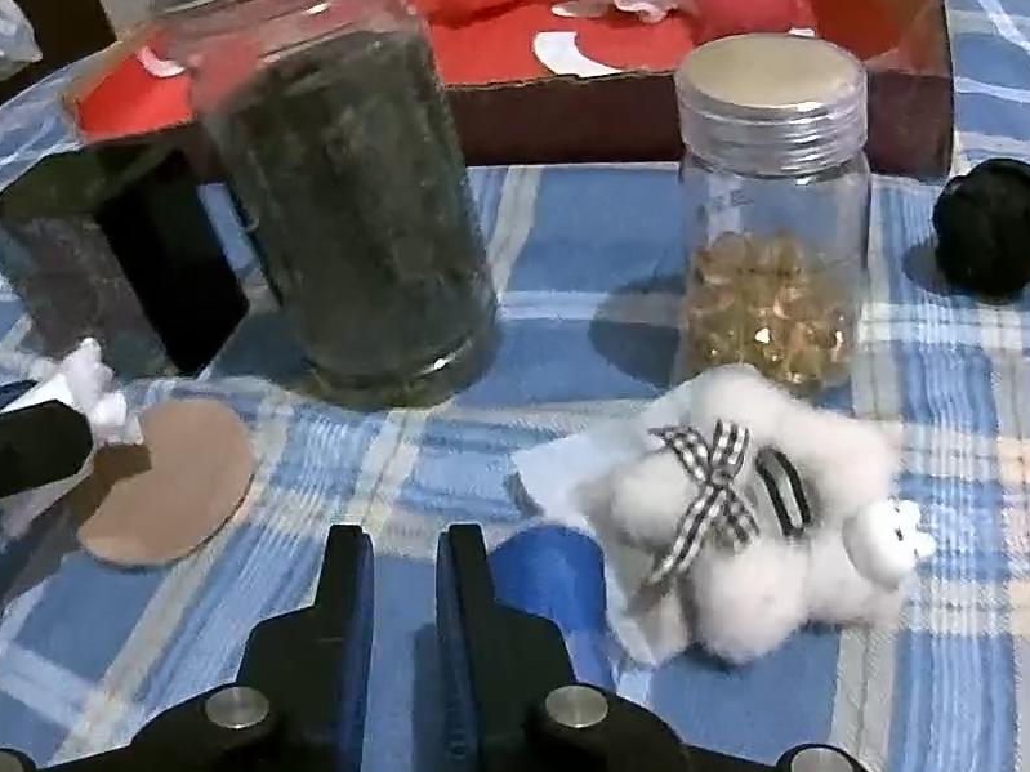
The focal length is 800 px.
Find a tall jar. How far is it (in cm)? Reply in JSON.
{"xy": [299, 40], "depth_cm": 14.6}
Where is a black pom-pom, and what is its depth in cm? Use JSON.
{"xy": [1000, 214], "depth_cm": 16.0}
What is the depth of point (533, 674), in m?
0.086
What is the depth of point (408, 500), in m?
0.183
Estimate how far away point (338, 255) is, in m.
0.178
